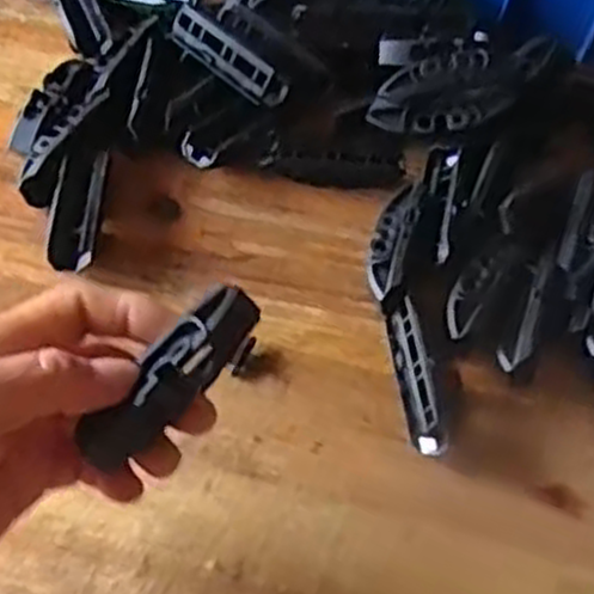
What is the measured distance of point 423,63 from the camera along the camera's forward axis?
46.9 centimetres

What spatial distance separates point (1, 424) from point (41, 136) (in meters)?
0.21

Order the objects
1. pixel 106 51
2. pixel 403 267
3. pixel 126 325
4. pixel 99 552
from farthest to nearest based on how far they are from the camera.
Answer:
pixel 106 51 → pixel 403 267 → pixel 99 552 → pixel 126 325

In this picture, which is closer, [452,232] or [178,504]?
[178,504]

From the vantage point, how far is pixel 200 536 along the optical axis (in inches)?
14.18

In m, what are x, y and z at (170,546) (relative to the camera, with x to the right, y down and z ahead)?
(-0.047, 0.093, 0.356)

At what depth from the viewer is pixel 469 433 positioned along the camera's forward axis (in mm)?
392

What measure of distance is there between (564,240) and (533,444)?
0.09 metres

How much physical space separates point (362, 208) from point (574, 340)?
119mm

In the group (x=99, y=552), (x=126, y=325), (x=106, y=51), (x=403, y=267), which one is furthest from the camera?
(x=106, y=51)

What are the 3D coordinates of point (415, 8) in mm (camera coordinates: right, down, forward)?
(64, -156, 506)

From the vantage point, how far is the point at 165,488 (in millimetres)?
368

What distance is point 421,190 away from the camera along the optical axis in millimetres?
455

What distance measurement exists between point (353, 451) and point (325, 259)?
0.329ft

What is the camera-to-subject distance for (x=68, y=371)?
0.944ft

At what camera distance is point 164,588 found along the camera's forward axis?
13.63 inches

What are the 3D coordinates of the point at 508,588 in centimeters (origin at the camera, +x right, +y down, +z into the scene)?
(7.8, 10.8, 35.6)

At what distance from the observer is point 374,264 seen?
422 mm

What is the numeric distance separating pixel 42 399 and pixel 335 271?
18.9 centimetres

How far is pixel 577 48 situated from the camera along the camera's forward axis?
53.3 cm

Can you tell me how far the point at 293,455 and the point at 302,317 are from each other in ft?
0.22

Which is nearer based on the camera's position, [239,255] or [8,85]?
[239,255]
